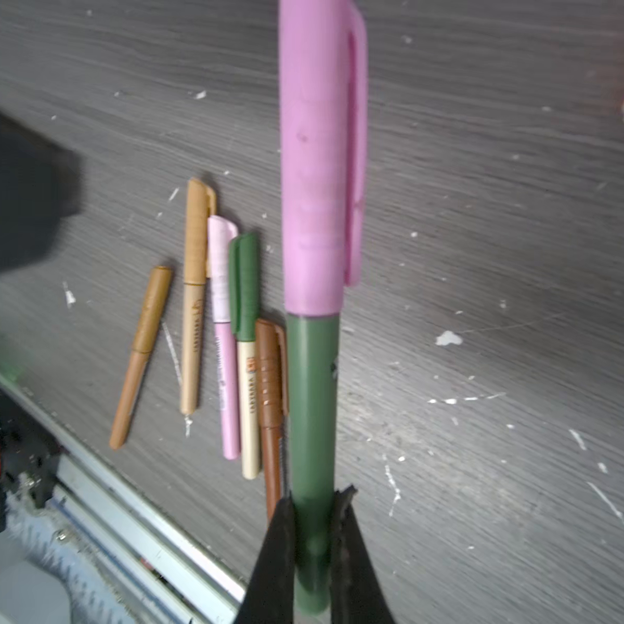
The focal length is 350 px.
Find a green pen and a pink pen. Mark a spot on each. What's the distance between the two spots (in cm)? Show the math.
Green pen: at (242, 258), depth: about 19.4 cm
Pink pen: at (221, 230), depth: about 19.8 cm
Gap in the image plane: about 2.0 cm
Depth gap = 19.8 - 19.4 = 0.4 cm
Straight-line distance = sqrt(gap in the image plane^2 + depth gap^2) = sqrt(2.0^2 + 0.4^2) = 2.0 cm
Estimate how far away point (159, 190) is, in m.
0.229
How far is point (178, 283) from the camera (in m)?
0.229
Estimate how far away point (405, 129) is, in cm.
16.6
